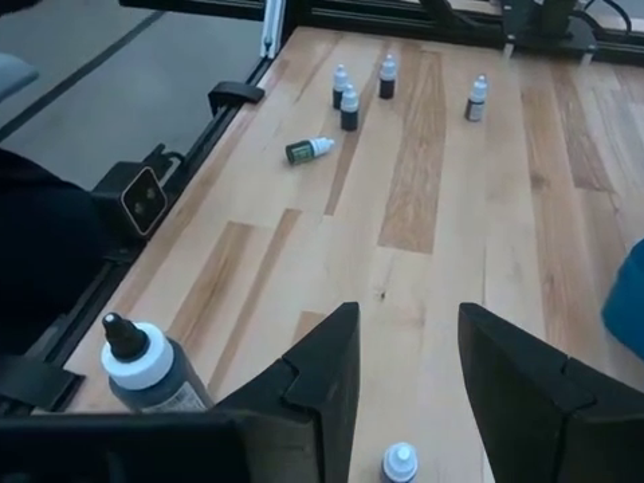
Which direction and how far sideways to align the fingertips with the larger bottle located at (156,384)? 10.7 cm left
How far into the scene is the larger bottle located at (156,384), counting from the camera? 19.8 cm
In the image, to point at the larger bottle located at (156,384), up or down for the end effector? down
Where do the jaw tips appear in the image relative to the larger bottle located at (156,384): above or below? above
